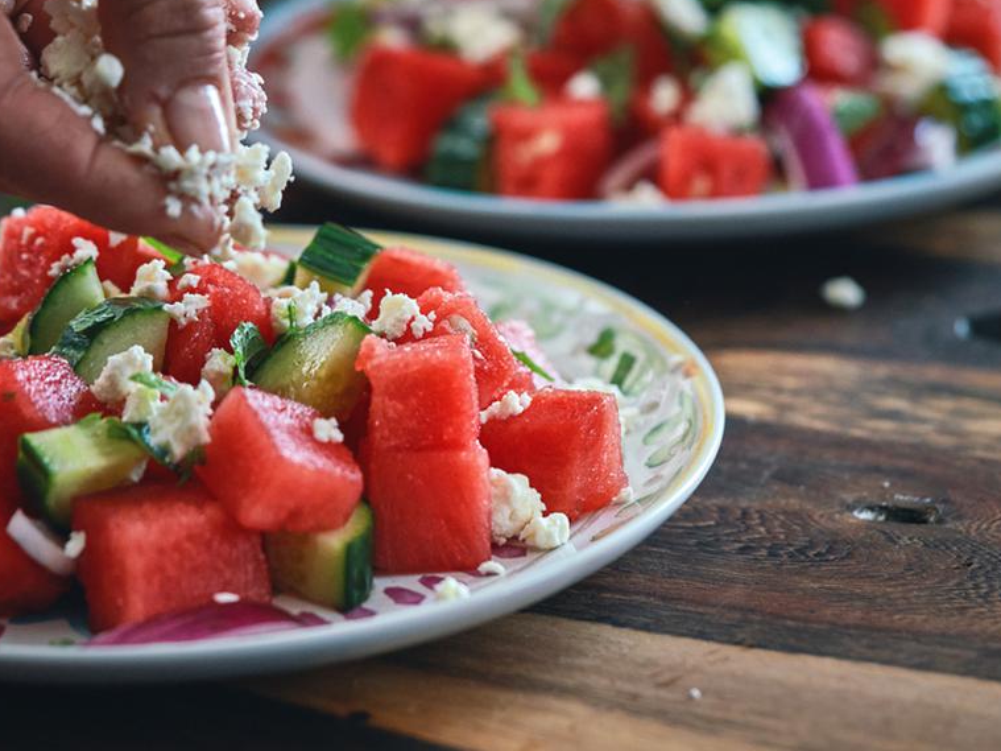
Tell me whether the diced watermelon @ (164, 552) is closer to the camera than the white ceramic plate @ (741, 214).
Yes
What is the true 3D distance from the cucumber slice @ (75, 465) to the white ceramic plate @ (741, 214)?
24.1 centimetres
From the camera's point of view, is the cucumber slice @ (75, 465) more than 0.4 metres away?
Yes
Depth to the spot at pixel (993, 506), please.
62.7 centimetres
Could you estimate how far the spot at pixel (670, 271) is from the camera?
76.9 centimetres
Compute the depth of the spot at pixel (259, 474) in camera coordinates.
53.3 centimetres
